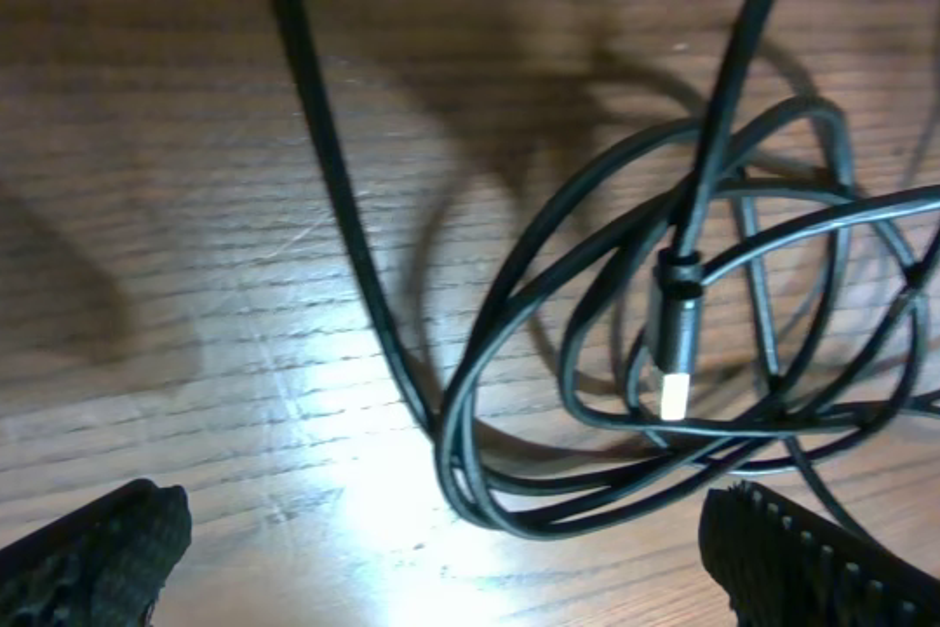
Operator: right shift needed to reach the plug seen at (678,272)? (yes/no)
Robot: yes
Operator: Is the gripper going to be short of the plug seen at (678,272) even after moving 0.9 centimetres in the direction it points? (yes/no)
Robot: yes
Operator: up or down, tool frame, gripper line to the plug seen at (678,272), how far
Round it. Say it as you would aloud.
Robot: up: four centimetres
